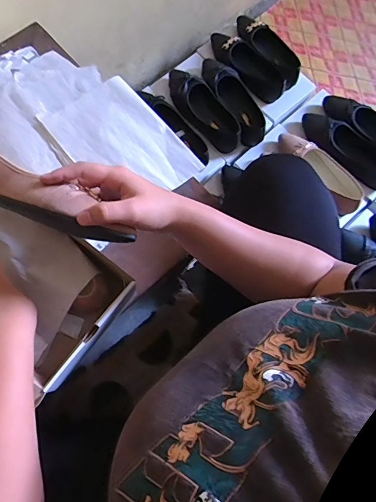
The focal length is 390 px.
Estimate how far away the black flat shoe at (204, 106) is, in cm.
94.8
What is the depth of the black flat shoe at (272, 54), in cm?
100.6
